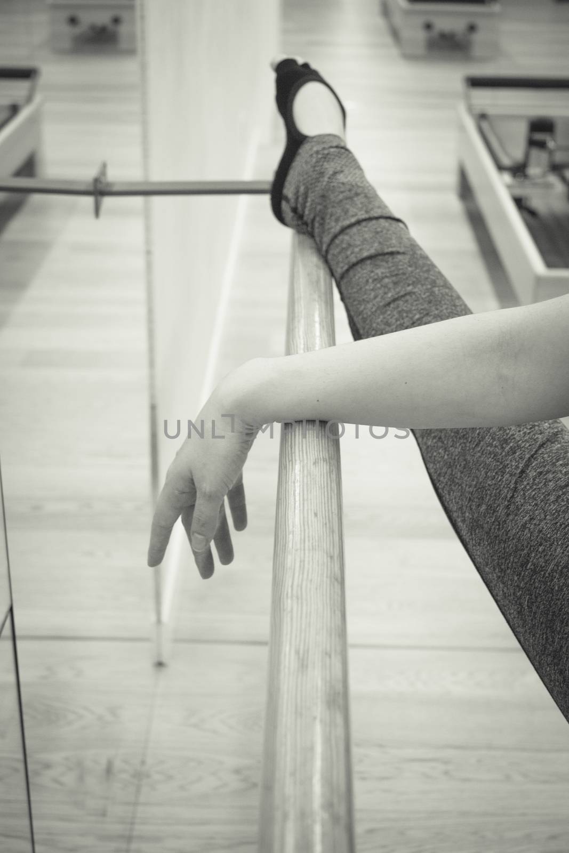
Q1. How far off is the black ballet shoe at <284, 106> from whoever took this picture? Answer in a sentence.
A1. The distance from the camera to the black ballet shoe at <284, 106> is 168.6 centimetres.

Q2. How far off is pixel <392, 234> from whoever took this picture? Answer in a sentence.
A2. The distance from the camera to pixel <392, 234> is 138.5 centimetres.

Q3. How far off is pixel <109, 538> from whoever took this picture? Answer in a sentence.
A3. The distance from the camera to pixel <109, 538> is 231.6 centimetres.

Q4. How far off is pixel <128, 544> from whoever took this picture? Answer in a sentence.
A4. The distance from the camera to pixel <128, 544> is 233.3 centimetres.

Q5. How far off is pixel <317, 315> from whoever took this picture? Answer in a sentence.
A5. The distance from the camera to pixel <317, 315> is 123.1 centimetres.

